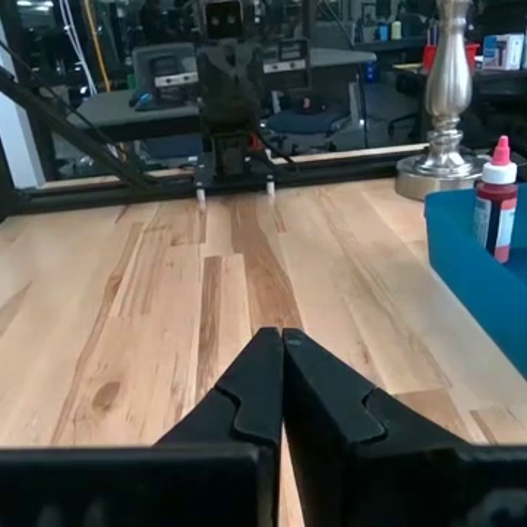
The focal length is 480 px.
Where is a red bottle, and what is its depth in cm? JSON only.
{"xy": [496, 191], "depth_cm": 42.7}
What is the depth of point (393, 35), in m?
3.709
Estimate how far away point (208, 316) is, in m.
0.429
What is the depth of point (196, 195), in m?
0.747
